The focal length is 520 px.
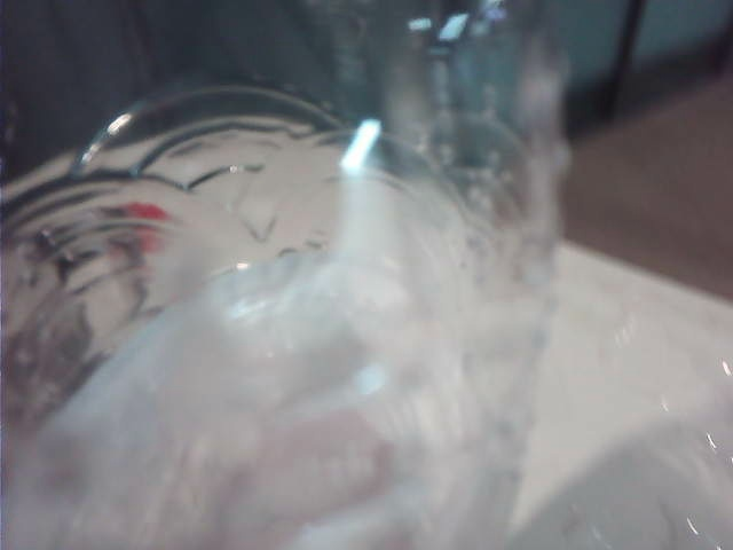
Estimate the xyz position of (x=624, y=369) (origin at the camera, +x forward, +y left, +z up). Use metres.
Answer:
(0.273, -0.131, -0.050)

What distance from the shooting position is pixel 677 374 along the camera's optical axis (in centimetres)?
27.0

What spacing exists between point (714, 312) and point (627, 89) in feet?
9.461

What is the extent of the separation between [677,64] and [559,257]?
324.7 centimetres

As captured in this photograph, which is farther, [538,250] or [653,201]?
[653,201]

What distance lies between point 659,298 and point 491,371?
0.123 metres

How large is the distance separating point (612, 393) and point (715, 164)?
2.525m

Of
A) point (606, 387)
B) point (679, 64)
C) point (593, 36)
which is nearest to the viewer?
point (606, 387)

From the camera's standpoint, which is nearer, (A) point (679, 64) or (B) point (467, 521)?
(B) point (467, 521)

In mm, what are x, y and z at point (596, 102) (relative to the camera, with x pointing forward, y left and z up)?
(2664, -1135, 869)

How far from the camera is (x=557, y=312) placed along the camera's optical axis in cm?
30.9

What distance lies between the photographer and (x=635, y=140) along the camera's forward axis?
8.258 ft

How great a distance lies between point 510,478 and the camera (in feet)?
0.743

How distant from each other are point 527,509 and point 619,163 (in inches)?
95.48

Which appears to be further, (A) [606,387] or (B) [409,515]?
(A) [606,387]

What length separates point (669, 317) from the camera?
0.303m

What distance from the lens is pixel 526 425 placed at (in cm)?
24.7

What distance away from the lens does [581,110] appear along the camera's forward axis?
8.599 ft

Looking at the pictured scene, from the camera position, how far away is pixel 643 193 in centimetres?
212.5

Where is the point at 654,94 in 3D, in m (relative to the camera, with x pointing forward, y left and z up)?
(2.927, -1.574, 1.000)

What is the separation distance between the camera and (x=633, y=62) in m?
2.686

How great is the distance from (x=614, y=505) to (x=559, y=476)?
2.3 centimetres

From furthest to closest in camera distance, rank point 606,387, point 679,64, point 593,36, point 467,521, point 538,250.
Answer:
1. point 679,64
2. point 593,36
3. point 538,250
4. point 606,387
5. point 467,521
